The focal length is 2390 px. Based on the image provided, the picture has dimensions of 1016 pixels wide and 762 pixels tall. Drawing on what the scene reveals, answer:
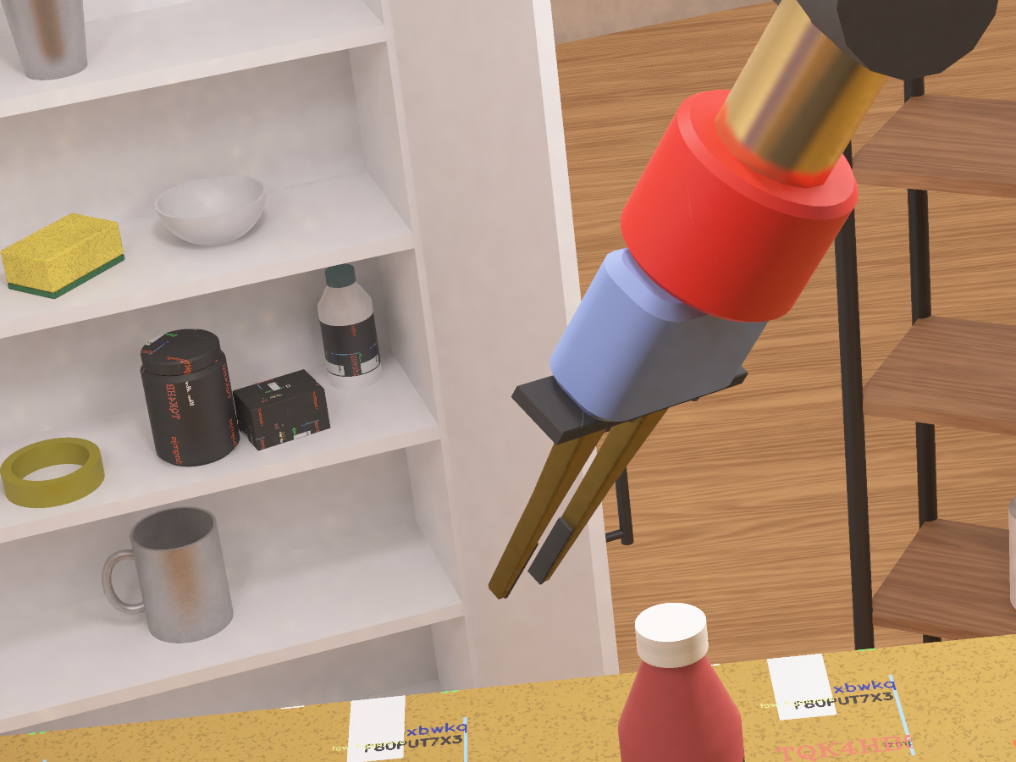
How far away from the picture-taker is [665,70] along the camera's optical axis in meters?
4.454

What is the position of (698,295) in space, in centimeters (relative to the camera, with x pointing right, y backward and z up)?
(6.1, -76.4, 2.7)

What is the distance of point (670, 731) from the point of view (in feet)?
3.285

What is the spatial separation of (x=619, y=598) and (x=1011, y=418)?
793 mm

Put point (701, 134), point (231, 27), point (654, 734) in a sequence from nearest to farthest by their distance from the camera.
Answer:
point (701, 134), point (654, 734), point (231, 27)

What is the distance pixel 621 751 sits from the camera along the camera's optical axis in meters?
1.024

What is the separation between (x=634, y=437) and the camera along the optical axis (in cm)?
84.6

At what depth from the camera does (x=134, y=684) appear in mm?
2366

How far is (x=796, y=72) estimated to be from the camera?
2.393 ft

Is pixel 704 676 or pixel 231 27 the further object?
pixel 231 27

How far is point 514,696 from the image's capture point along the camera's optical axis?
1267mm

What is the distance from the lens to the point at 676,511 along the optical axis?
2994 mm

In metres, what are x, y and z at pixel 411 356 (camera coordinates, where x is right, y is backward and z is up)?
(-0.097, -2.405, 0.024)

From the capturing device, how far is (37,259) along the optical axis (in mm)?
2194

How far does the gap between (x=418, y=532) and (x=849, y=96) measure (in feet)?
6.138

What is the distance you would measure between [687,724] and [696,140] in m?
0.333

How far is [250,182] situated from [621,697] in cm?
116.0

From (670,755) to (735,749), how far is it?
0.101ft

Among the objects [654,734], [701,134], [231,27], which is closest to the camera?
[701,134]

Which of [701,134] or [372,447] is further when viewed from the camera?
[372,447]

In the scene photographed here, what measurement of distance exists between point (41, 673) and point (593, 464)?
5.385 feet

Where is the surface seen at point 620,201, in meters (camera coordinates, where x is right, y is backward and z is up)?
(0.183, -3.912, 0.293)
